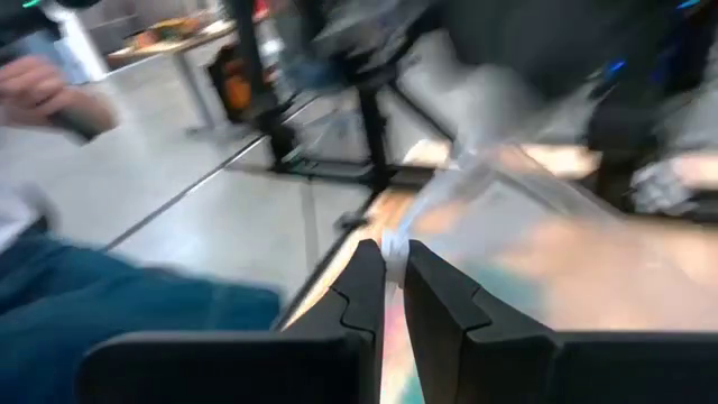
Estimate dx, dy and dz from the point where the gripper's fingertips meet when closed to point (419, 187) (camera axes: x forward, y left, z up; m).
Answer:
(0.576, -0.107, 0.041)

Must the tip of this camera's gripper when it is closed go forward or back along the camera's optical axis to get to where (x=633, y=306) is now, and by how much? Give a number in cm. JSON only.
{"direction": "forward", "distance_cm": 30.1}

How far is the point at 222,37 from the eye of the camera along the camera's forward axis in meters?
2.94

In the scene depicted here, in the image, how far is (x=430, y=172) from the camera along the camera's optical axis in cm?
72.7

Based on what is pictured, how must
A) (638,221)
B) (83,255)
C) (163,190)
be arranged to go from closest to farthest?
(638,221)
(83,255)
(163,190)

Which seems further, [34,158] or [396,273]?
[34,158]

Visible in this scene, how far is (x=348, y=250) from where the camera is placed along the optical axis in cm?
58.6

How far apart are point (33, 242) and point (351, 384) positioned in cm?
79.3

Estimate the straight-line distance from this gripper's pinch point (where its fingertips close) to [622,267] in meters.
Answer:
0.48

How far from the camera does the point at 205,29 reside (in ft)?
9.44

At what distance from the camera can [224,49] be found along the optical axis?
287.7cm

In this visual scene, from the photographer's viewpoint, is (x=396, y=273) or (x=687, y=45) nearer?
(x=396, y=273)

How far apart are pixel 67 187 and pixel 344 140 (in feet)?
7.24

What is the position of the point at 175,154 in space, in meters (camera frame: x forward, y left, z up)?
(2.991, 1.500, 0.375)

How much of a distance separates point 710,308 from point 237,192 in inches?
87.73

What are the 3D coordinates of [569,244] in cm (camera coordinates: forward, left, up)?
(51.0, -30.1, -6.3)

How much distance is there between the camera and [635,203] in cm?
52.6

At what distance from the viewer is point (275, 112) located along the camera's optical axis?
72.9 cm

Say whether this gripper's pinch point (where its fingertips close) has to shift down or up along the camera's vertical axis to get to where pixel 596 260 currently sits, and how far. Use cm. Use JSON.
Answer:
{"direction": "down", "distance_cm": 6.3}

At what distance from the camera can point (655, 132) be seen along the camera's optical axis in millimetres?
432

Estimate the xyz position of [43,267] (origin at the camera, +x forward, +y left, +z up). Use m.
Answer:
(0.608, 0.531, -0.115)

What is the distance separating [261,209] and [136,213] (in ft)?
2.86

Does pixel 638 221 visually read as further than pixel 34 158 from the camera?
No

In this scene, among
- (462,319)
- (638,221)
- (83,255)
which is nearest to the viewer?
(462,319)

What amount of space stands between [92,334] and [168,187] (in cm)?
232.1

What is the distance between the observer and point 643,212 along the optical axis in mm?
524

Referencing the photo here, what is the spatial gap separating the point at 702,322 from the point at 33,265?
93.0cm
